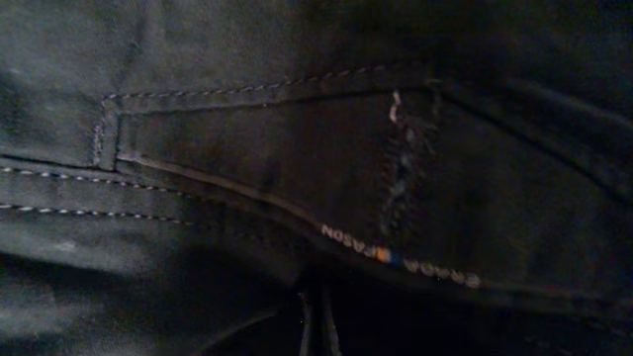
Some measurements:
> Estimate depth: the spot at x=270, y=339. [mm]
59 mm
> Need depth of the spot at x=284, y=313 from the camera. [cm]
6.9 cm
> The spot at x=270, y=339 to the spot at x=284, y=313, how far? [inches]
0.4 in
